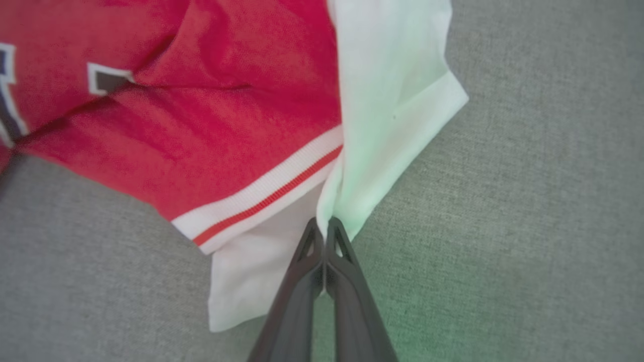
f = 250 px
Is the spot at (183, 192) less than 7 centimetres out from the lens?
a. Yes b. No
b. No
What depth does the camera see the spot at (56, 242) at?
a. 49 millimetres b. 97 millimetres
b. 97 millimetres
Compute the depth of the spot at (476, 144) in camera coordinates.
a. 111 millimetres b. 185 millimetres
a. 111 millimetres
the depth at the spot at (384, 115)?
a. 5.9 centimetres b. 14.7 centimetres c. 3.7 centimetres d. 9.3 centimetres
d. 9.3 centimetres
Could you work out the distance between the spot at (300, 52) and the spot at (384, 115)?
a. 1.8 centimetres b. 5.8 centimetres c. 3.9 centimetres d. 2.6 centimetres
c. 3.9 centimetres
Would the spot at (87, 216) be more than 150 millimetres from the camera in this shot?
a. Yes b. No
b. No
